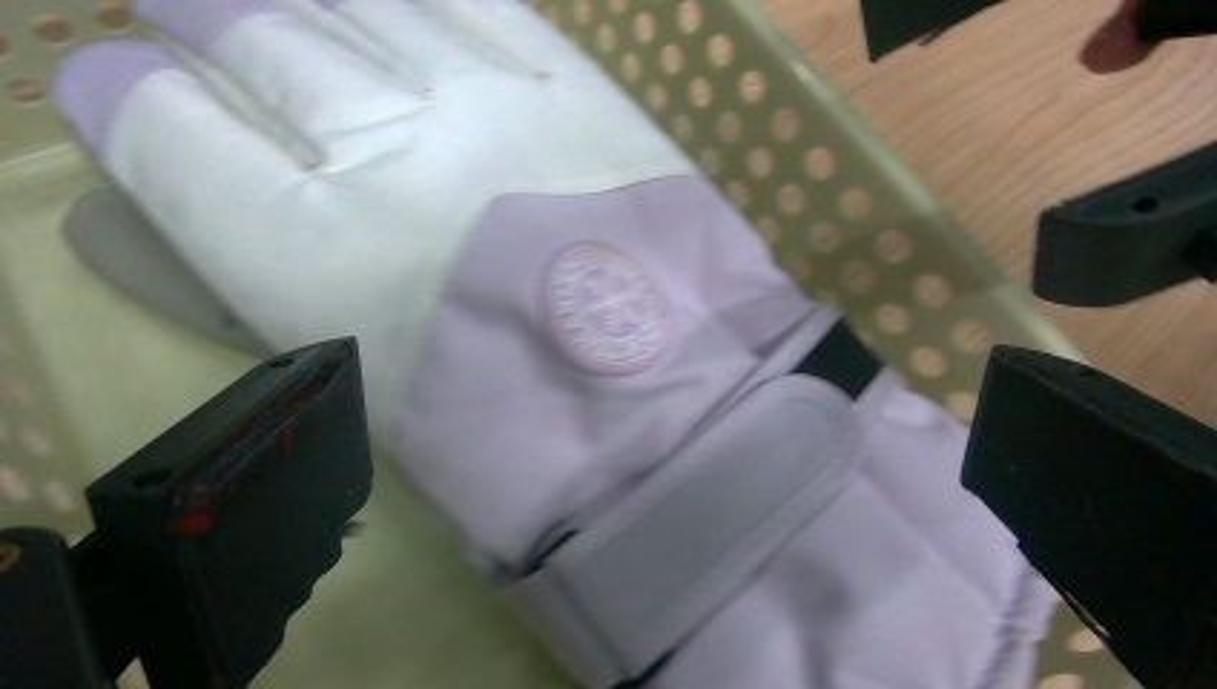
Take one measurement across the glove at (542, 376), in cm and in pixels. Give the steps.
Actual span ≈ 9.6 cm
Opposite edges: (426, 493), (719, 200)
Span in the image = √((719 - 426)² + (493 - 200)²) = 414 px
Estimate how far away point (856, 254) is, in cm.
17.1
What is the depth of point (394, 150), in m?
0.130
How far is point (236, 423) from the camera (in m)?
0.062
